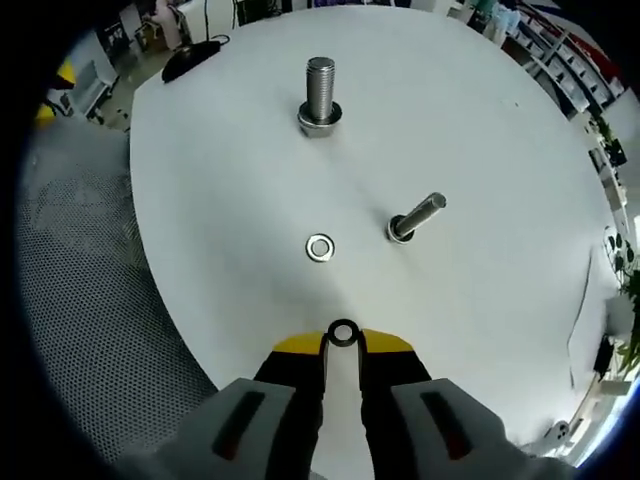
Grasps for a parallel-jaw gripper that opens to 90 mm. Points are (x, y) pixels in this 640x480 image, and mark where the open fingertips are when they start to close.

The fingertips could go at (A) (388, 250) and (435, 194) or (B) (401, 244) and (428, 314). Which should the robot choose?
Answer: A

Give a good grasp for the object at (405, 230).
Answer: [[396, 199], [428, 242]]

